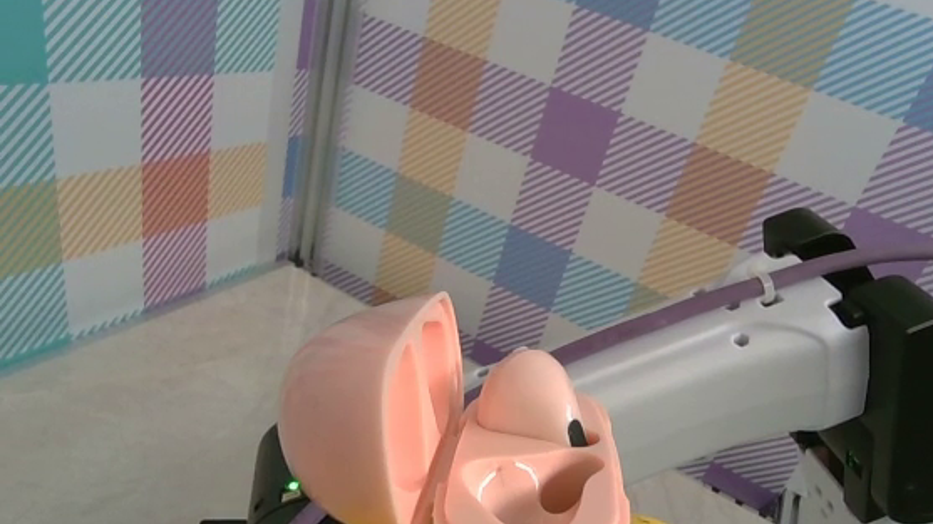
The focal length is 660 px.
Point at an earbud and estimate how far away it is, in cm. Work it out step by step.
Position in the image: (526, 397)
Edge pixels: (485, 384), (577, 403)
Apparent size = sqrt((577 - 485)^2 + (403 - 384)^2) = 94 px
Physical size ≈ 1.3 cm
Depth = focal length * physical size / apparent size = 660 * 1.3 / 94 = 9.1 cm
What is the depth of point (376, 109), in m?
0.862
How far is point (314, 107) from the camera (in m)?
0.861
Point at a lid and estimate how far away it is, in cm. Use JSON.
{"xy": [371, 409], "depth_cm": 7.2}
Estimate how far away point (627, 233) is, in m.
0.776
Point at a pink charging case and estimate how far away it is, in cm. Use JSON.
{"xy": [526, 509], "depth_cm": 7.7}
